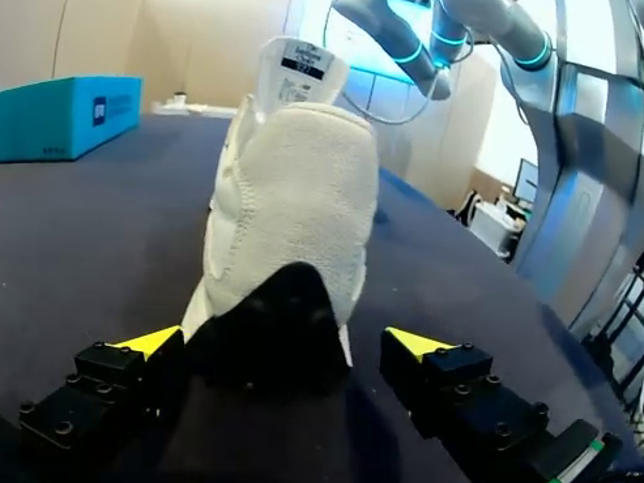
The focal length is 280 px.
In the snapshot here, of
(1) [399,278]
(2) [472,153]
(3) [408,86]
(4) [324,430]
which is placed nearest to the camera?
(4) [324,430]

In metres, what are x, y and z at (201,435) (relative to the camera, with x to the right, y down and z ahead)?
(-0.049, 0.086, 0.090)

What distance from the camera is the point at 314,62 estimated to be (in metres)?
0.180

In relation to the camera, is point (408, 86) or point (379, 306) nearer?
point (379, 306)

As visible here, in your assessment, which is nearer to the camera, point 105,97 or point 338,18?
point 105,97

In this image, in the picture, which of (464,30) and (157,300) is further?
(464,30)

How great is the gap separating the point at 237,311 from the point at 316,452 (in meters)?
0.077

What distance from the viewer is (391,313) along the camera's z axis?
0.198 metres

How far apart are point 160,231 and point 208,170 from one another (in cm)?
19.0

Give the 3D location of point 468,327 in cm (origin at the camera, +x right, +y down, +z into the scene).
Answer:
(12.4, 7.2, 20.1)

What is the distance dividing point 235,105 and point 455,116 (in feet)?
6.628

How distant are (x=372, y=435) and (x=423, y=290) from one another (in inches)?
5.84

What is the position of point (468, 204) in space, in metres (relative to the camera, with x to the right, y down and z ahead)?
(1.560, -0.367, 2.619)

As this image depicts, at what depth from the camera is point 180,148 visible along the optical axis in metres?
0.446

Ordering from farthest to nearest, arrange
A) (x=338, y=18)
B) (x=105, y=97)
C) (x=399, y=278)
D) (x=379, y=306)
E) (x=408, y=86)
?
(x=408, y=86) > (x=338, y=18) > (x=105, y=97) > (x=399, y=278) > (x=379, y=306)

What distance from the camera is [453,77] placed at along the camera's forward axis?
2.018 m

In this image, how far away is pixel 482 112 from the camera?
2.357m

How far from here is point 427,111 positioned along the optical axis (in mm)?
2110

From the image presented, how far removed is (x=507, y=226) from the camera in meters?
1.823

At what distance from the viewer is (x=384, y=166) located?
2.300m

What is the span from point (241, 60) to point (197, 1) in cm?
72.6

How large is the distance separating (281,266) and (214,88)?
7.687 feet

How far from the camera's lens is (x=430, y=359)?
0.076m
